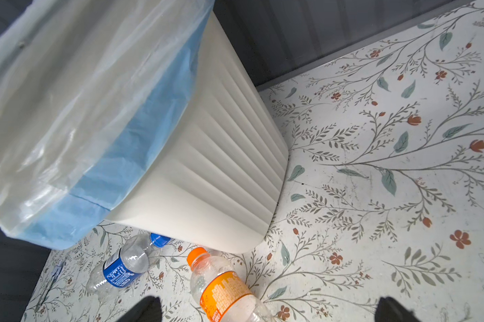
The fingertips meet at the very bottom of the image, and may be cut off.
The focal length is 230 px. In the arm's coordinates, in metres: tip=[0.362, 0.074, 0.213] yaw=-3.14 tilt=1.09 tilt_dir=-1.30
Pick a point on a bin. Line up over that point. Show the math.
Bin: pixel (222, 164)
Where the gripper would land: (350, 321)
Gap right in the picture ≈ -0.073 m
Gap up in the picture ≈ 0.122 m
Picture right, in the arm's axes = (cos(yaw), sin(yaw)) = (cos(-3.14), sin(-3.14)) = (-1.000, -0.002)
Picture up, in the arm's axes = (-sin(yaw), cos(yaw)) = (0.002, -1.000)
Move = gap right * picture right + gap up * picture up = -0.073 * (-1.000, -0.002) + 0.122 * (0.002, -1.000) = (0.073, -0.122) m
Goal = tip + move = (0.362, 0.074) + (0.073, -0.122) = (0.435, -0.048) m
Length of the move = sqrt(0.073^2 + (-0.122)^2) = 0.142 m
Lined up to begin with (within 0.02 m)? 0.142 >= 0.02, so no
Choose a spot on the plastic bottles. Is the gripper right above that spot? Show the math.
Plastic bottles: pixel (226, 297)
Where the gripper would land: (350, 321)
Gap right in the picture ≈ -0.126 m
Gap up in the picture ≈ 0.024 m
Picture right, in the arm's axes = (cos(yaw), sin(yaw)) = (cos(-3.14), sin(-3.14)) = (-1.000, -0.002)
Picture up, in the arm's axes = (-sin(yaw), cos(yaw)) = (0.002, -1.000)
Move = gap right * picture right + gap up * picture up = -0.126 * (-1.000, -0.002) + 0.024 * (0.002, -1.000) = (0.126, -0.024) m
Goal = tip + move = (0.362, 0.074) + (0.126, -0.024) = (0.488, 0.050) m
Length of the move = sqrt(0.126^2 + (-0.024)^2) = 0.128 m
Lined up (within 0.02 m)? 0.128 >= 0.02, so no
